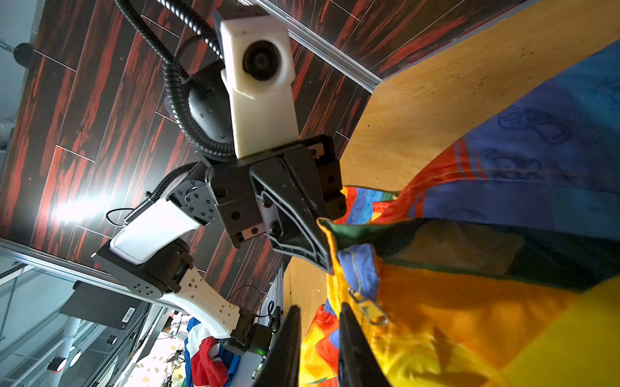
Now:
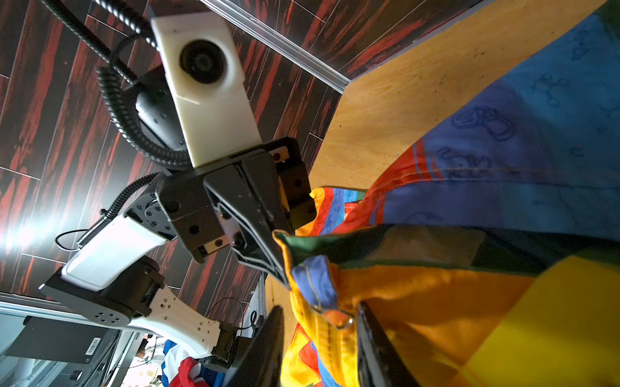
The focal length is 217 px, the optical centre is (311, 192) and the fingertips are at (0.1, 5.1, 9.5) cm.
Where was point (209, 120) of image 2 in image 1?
[258, 115]
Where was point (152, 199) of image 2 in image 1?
[192, 186]
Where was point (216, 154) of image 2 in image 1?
[258, 147]
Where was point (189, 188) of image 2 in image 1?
[235, 177]
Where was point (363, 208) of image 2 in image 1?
[400, 203]
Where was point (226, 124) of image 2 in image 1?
[271, 119]
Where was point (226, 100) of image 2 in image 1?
[275, 96]
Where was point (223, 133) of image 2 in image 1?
[268, 127]
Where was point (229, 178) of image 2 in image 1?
[273, 169]
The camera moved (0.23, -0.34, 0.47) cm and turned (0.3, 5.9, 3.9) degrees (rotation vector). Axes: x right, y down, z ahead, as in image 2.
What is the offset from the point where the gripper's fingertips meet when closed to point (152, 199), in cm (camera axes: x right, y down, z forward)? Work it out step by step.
Same point in image 1: (192, 186)
Lens distortion: small
With the camera's turn undone = (192, 186) rotated by (-0.3, -5.9, -3.9) degrees = (161, 196)
Parallax in x = 161 − 152 = 9 px, too small to triangulate
Depth by eye ≈ 23.5 cm
Right of the camera = (x − centre x) × depth / focal length = (152 − 311) × 23.5 / 217 = -17.2 cm
Down from the camera = (y − centre y) × depth / focal length = (199 − 192) × 23.5 / 217 = 0.8 cm
From the fingertips = (right, down, depth) − fingertips = (-17.2, 0.8, 23.5) − (0.1, 5.1, 9.5) = (-17.3, -4.3, 14.0) cm
Would closing now pinch that exact spot? no
